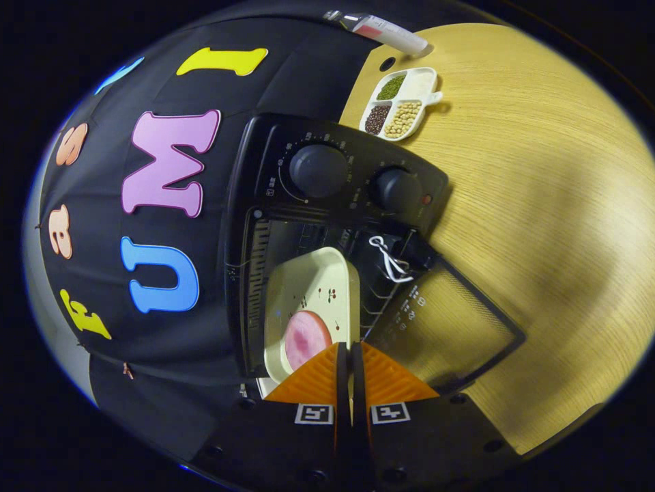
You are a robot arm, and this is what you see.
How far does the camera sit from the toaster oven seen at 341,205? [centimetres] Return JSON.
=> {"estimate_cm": 15.5}
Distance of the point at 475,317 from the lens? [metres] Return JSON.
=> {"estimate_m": 0.160}
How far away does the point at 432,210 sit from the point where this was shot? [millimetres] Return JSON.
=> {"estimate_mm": 186}
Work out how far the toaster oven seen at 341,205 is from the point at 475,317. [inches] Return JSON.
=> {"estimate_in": 6.4}
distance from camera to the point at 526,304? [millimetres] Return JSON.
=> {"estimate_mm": 118}
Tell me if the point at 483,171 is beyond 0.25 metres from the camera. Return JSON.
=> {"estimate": false}
